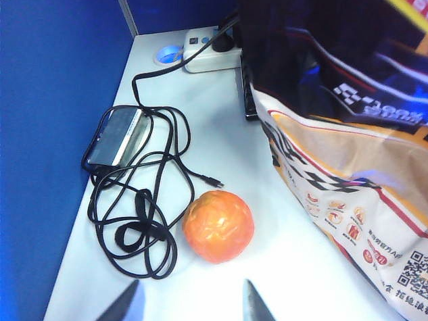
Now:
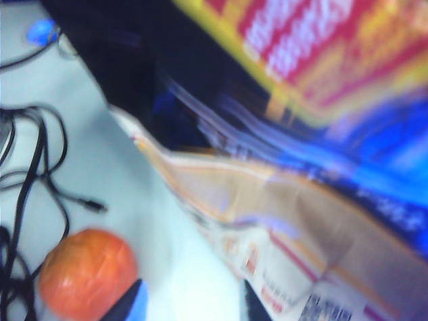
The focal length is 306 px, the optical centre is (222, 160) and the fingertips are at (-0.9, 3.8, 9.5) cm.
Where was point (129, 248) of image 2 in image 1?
[249, 208]
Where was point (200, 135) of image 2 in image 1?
[333, 103]
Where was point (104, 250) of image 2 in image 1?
[234, 202]
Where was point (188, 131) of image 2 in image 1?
[324, 100]
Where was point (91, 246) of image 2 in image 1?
[225, 198]
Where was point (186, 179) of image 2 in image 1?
[314, 140]
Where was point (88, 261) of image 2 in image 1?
[224, 208]
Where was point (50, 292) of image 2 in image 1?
[196, 228]
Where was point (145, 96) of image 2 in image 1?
[289, 77]
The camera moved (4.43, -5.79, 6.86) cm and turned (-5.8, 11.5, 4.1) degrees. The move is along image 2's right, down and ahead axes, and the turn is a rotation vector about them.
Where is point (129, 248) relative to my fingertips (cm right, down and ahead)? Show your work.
In image 1: (249, 208)
Lens distortion: small
Corrected for the turn = (249, 208) rotated by (5.8, -11.5, -4.1) degrees = (190, 177)
Disparity in y = 177 − 248 = -71 px
Pixels from centre = 177 − 160 = 17 px
Depth = (focal length × move down − pixels from centre × move ahead) / disparity = (306 × (-5.79) − 17 × 6.86) / (-71) = (-1771.74 − 116.62) / (-71) = -1888.36 / (-71) = 26.6 cm
Right of the camera = (x − centre x) × depth / focal length = (129 − 222) × 26.6 / 306 = -8.1 cm
Down from the camera = (y − centre y) × depth / focal length = (248 − 160) × 26.6 / 306 = 7.6 cm
Offset = (right, down, depth) − fingertips = (-8.1, 7.6, 26.6) − (-0.9, 3.8, 9.5) = (-7.2, 3.8, 17.1) cm
If I closed now, would that point be between the fingertips? no
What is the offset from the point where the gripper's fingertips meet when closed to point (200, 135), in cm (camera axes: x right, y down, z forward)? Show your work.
In image 1: (333, 103)
Lens distortion: small
Corrected for the turn = (333, 103) rotated by (5.8, -11.5, -4.1) degrees = (264, 68)
Disparity in y = 68 − 135 = -67 px
Pixels from centre = 68 − 160 = -92 px
Depth = (focal length × move down − pixels from centre × move ahead) / disparity = (306 × (-5.79) − (-92) × 6.86) / (-67) = (-1771.74 − (-631.12)) / (-67) = -1140.62 / (-67) = 17.0 cm
Right of the camera = (x − centre x) × depth / focal length = (200 − 222) × 17.0 / 306 = -1.2 cm
Down from the camera = (y − centre y) × depth / focal length = (135 − 160) × 17.0 / 306 = -1.4 cm
Offset = (right, down, depth) − fingertips = (-1.2, -1.4, 17.0) − (-0.9, 3.8, 9.5) = (-0.3, -5.2, 7.5) cm
If I closed now, would that point be between the fingertips? no
